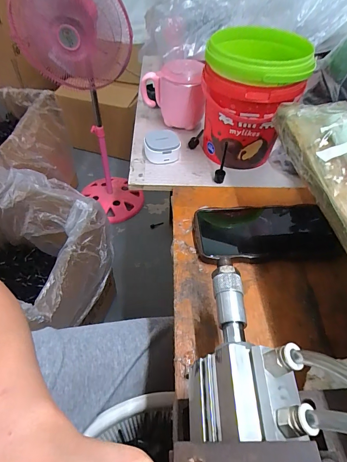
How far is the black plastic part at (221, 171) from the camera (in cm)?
41.8
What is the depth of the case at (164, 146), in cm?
46.7
